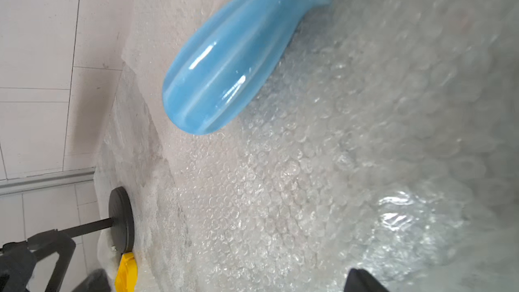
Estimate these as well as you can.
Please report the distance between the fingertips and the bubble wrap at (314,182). 9.8 cm
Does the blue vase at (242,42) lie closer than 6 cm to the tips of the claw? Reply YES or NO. NO
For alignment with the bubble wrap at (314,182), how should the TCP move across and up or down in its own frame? 5.4 cm right, 2.4 cm down
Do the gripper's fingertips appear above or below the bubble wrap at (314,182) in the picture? below
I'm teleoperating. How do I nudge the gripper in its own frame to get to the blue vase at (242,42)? 0.6 cm right, 5.7 cm up, 8.8 cm forward
